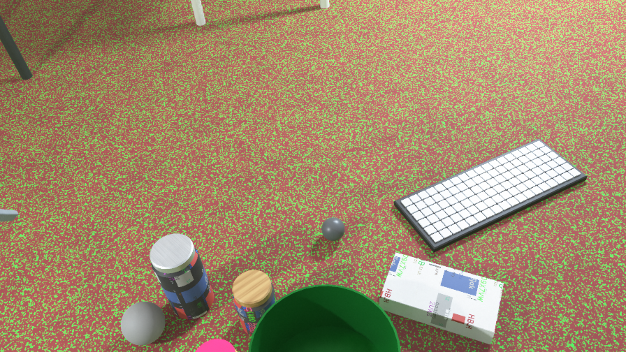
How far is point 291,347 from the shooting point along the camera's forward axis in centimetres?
79.4

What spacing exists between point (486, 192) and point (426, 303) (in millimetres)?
290

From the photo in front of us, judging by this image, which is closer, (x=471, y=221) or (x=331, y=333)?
(x=331, y=333)

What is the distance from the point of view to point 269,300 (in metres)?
0.76

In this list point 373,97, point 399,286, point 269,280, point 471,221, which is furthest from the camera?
point 373,97

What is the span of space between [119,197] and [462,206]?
68.4cm

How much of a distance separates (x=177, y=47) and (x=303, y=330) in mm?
966

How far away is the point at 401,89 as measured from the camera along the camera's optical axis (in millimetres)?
1250

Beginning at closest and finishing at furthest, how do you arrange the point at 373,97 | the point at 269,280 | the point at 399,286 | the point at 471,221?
1. the point at 269,280
2. the point at 399,286
3. the point at 471,221
4. the point at 373,97

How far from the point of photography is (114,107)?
127.6 centimetres

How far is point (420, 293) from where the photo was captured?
31.78 inches

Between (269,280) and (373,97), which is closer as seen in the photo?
(269,280)

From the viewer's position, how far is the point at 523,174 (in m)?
1.00

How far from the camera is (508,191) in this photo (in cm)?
97.4

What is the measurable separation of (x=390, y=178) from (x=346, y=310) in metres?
0.35

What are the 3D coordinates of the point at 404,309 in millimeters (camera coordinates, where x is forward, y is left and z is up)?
(807, -145, -211)

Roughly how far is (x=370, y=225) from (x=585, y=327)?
0.38 metres

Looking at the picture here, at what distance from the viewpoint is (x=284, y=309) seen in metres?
0.75

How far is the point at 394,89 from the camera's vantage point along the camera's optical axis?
125.3cm

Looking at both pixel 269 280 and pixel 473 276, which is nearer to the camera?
pixel 269 280

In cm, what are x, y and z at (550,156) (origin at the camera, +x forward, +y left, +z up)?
(103.1, -47.7, 3.9)

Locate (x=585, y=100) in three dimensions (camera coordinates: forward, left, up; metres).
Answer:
(1.176, -0.626, 0.174)

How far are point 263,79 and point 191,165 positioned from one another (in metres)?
0.34
